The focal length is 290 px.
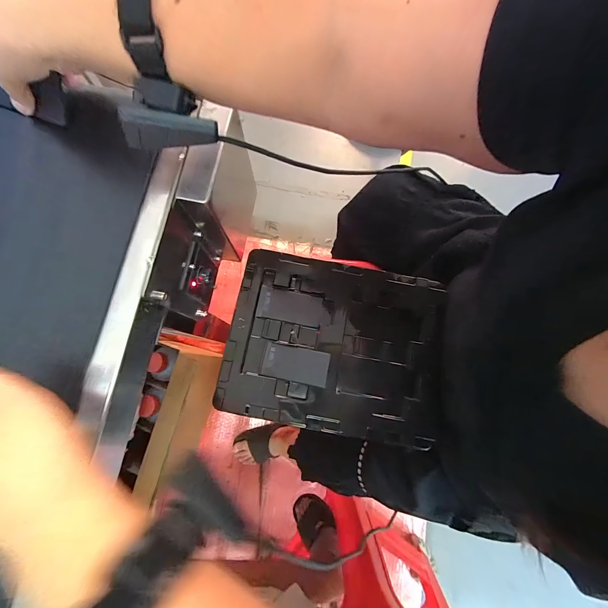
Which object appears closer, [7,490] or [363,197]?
[7,490]

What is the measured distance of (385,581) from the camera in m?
0.53

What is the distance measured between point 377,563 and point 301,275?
0.59 m

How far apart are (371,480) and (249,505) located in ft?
1.82

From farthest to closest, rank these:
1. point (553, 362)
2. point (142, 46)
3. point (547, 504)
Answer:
point (553, 362)
point (547, 504)
point (142, 46)

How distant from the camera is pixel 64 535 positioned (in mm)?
144

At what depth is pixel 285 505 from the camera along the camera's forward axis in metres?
0.88

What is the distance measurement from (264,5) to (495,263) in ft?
1.07

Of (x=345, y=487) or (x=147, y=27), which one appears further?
(x=345, y=487)

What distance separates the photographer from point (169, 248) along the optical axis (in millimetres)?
622

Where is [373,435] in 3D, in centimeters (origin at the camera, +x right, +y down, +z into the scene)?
(8.4, 15.9, 34.7)

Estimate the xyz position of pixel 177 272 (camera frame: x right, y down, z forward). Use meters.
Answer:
(-0.282, -0.069, 0.636)

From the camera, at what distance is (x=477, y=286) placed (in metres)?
0.36

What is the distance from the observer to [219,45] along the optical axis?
0.625 ft

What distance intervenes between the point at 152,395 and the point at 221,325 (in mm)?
343

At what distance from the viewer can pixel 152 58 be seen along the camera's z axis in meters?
0.20

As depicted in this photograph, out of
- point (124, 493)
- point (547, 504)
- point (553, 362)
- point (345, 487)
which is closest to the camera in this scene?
point (124, 493)

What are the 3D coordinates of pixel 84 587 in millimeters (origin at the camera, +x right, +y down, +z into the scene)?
(-103, 133, 135)

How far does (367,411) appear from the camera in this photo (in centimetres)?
35.9

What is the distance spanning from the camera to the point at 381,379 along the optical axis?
0.38 metres

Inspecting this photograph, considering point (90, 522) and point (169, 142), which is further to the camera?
point (169, 142)

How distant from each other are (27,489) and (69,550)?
0.124ft
